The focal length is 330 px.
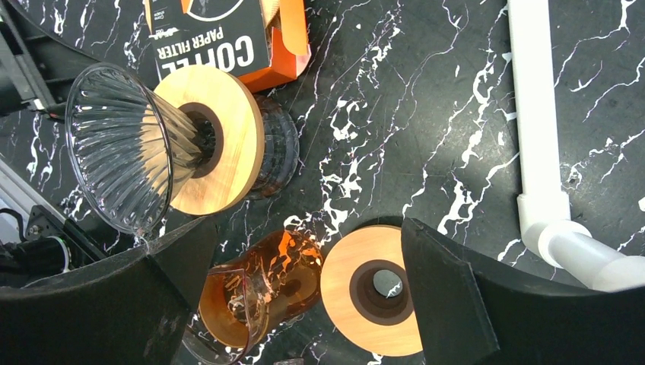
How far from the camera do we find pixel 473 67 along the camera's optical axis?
0.918ft

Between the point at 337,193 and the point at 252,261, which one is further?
the point at 337,193

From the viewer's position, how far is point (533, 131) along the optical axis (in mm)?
243

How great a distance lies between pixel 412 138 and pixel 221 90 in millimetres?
171

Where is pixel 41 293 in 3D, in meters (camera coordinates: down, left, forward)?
(0.020, 0.053, 0.062)

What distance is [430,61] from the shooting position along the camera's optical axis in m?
0.29

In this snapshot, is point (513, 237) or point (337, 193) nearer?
point (513, 237)

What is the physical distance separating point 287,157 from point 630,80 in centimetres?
27.9

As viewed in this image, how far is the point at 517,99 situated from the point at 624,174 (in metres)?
0.10

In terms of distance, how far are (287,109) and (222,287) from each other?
7.41 inches

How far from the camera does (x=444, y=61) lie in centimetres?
28.9

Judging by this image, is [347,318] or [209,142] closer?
[209,142]

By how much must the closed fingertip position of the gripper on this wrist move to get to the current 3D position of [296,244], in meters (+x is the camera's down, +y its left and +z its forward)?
(0.045, 0.021, 0.206)

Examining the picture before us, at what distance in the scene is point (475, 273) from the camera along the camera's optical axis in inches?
3.25

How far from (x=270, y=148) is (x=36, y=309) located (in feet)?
0.84

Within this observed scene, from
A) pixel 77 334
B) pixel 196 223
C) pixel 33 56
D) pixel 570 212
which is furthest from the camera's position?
pixel 33 56

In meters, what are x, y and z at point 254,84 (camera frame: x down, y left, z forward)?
(-0.099, 0.067, 0.321)

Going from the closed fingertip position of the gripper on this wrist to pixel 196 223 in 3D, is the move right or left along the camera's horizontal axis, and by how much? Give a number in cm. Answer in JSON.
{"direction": "left", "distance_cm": 4.3}

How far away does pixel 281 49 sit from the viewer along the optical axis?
304mm

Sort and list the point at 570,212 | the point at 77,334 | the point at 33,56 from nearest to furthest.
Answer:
the point at 77,334, the point at 570,212, the point at 33,56

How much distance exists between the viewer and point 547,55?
23.5cm

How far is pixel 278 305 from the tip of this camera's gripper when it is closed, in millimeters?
151

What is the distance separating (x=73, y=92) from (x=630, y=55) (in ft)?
1.29

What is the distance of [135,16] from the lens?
0.42 m

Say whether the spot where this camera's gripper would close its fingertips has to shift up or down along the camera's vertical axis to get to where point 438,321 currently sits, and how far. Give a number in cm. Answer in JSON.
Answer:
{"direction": "down", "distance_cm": 2.5}

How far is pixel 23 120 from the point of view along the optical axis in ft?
1.76

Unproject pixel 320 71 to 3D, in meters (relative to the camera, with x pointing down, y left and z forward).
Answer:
(-0.116, 0.002, 0.333)
